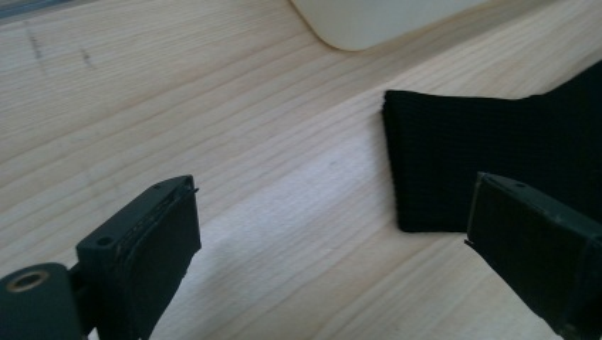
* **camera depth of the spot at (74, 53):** 6.6 in
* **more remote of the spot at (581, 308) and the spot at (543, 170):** The spot at (543, 170)
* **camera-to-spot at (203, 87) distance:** 6.7 in
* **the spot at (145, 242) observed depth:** 2.6 in
